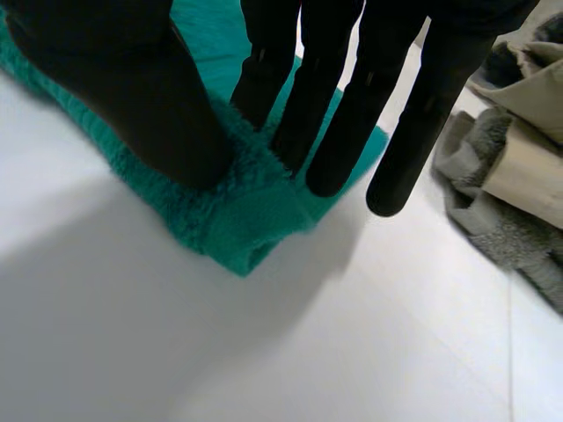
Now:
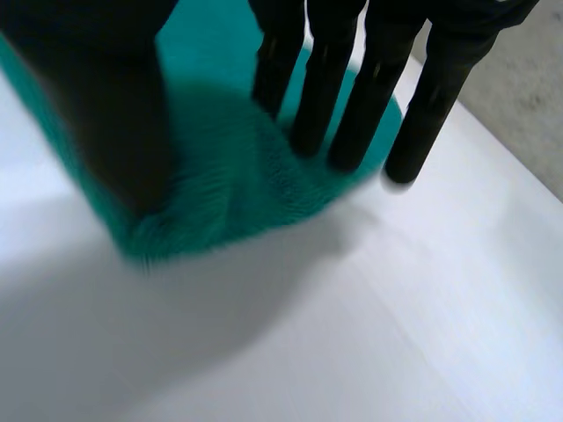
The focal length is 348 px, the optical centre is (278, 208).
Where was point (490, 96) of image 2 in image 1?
out of view
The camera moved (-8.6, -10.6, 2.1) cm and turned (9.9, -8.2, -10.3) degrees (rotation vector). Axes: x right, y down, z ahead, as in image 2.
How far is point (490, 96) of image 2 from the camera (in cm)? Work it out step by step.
Match in image 1: out of view, so can't triangulate
Depth by eye ≈ 58.2 cm
